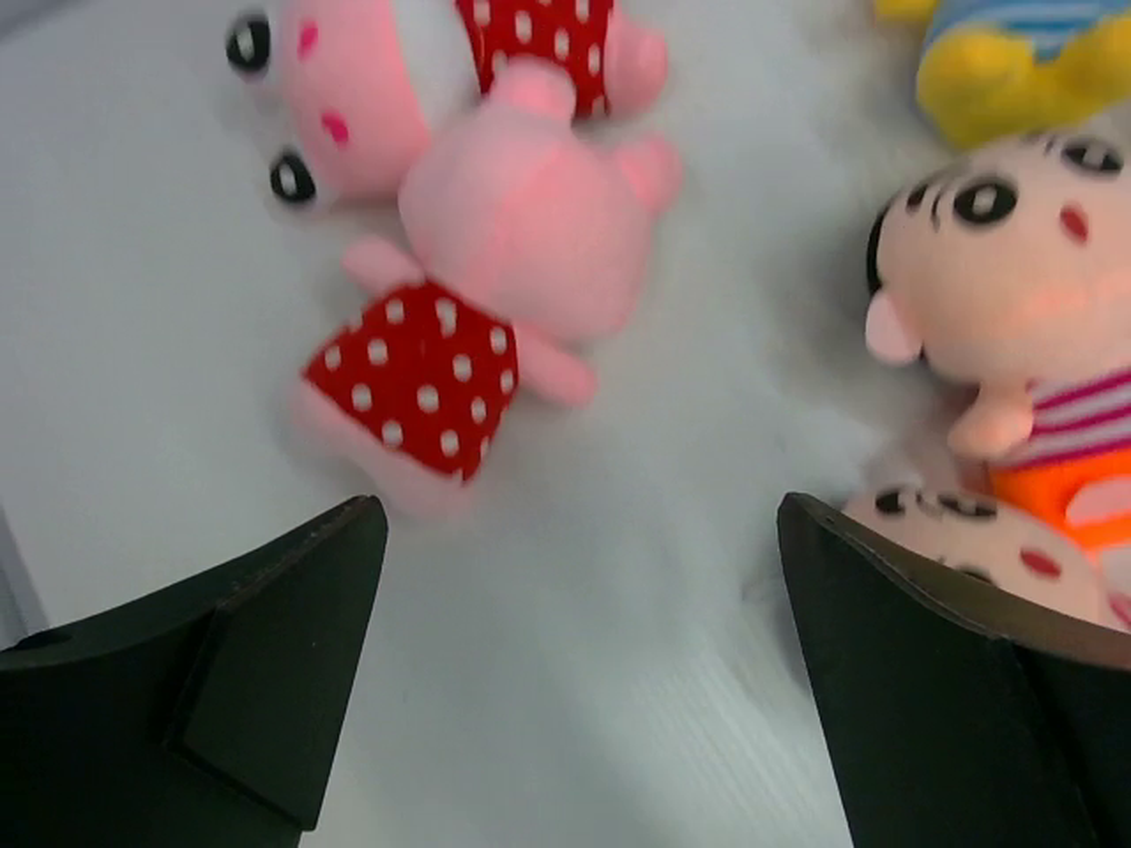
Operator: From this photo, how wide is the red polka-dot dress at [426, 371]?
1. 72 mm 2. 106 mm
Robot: 1.
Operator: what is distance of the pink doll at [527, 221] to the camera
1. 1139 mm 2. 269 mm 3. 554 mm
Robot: 2.
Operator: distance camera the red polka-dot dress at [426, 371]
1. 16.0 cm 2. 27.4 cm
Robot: 2.
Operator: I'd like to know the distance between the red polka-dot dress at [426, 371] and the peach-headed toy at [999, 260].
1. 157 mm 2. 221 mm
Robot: 2.
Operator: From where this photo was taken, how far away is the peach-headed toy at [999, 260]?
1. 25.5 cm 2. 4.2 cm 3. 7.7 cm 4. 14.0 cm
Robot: 1.
